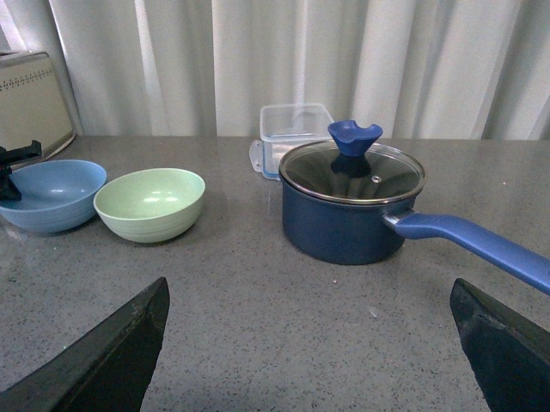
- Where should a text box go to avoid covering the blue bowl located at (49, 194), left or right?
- right
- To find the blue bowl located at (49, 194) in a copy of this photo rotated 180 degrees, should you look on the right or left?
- right
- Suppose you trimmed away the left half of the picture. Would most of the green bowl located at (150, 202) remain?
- no
